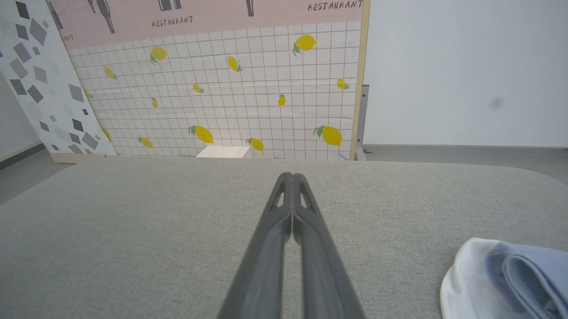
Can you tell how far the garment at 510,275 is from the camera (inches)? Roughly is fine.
I'd say 7 in.
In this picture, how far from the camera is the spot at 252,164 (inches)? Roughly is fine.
Looks like 17 in.
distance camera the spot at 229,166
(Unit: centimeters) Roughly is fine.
42 cm.
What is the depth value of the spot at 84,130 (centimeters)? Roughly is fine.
106 cm, roughly.
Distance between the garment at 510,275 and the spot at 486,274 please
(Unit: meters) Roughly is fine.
Straight line: 0.05 m.
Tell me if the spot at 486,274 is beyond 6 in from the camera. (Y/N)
Y
